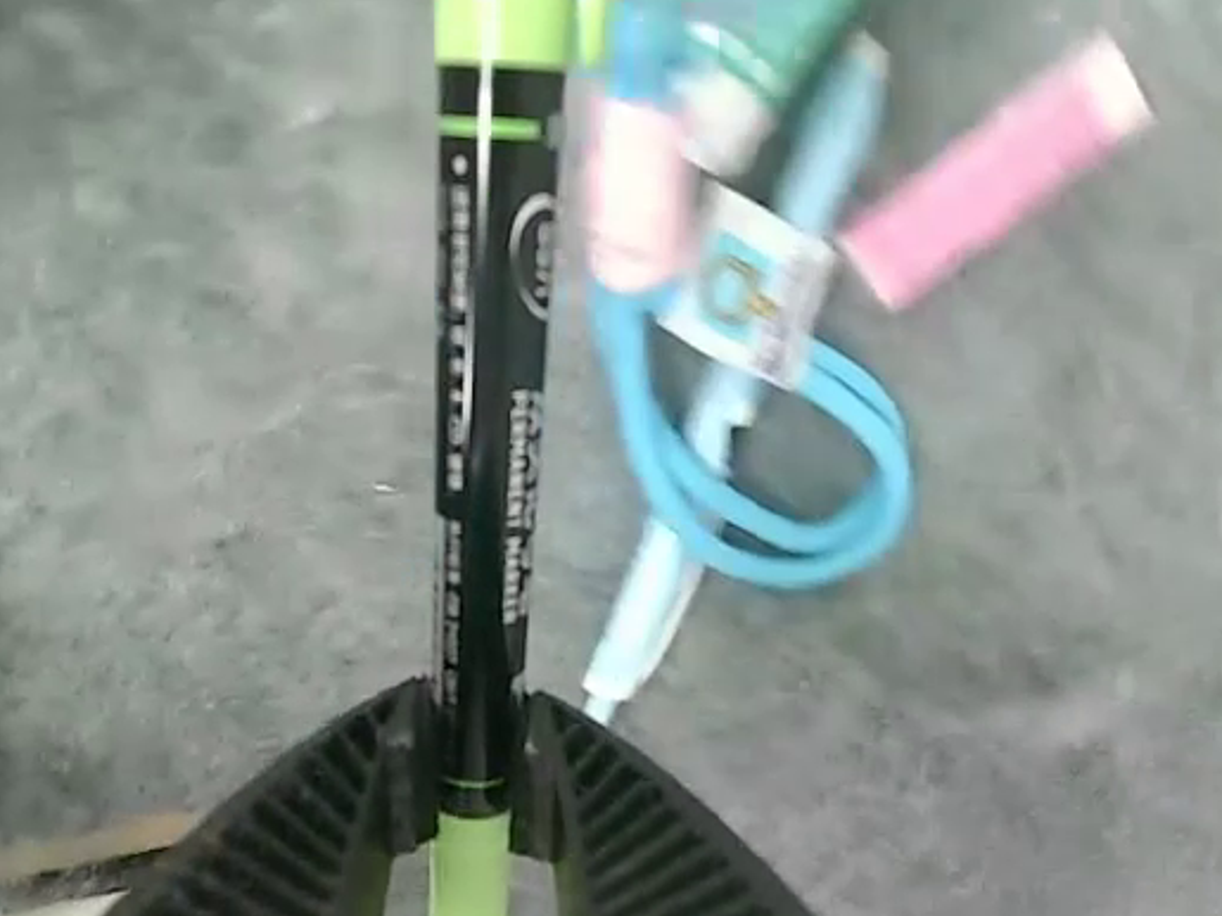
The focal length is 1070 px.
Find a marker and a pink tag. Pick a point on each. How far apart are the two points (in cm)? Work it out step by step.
Marker: pixel (485, 411), depth ~ 10.9 cm
Pink tag: pixel (993, 172), depth ~ 19.5 cm
Offset across the image ~ 10.3 cm
Depth offset = 19.5 - 10.9 = 8.6 cm
Straight-line distance = sqrt(offset across the image**2 + depth offset**2) = sqrt(10.3**2 + 8.6**2) = 13.4 cm
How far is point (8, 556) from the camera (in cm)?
20.9
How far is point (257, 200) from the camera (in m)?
0.198
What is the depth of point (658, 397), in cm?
21.4
